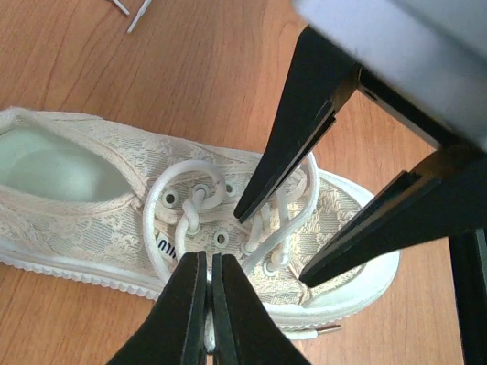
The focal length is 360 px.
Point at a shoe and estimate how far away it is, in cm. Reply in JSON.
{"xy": [75, 196], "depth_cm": 16.6}
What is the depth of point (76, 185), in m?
0.169
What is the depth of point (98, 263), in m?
0.163
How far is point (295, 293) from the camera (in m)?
0.184
